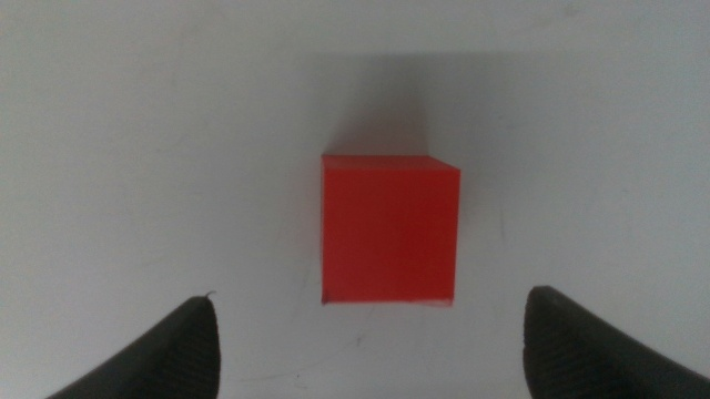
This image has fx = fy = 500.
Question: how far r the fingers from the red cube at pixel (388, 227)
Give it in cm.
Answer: The fingertips are 5.6 centimetres from the red cube at pixel (388, 227).

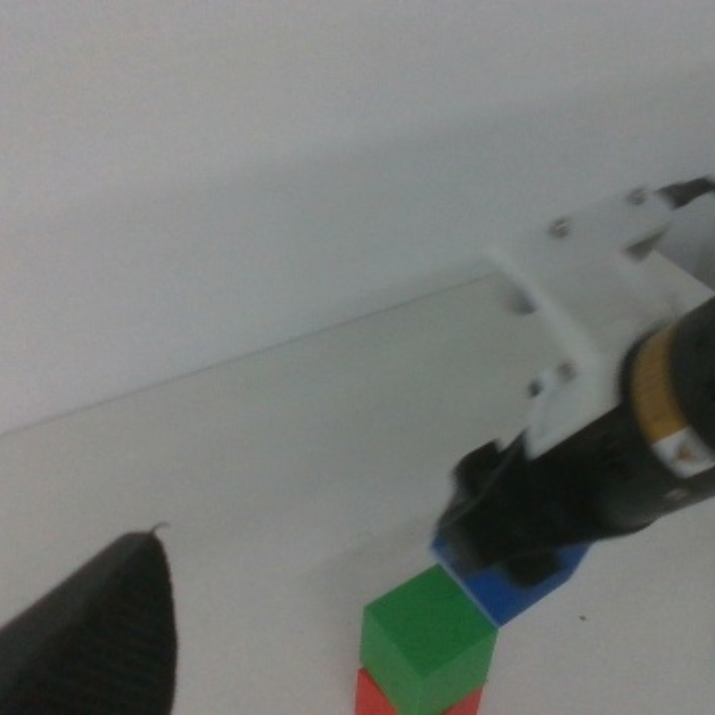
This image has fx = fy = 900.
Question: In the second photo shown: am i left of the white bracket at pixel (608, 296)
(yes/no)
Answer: Yes

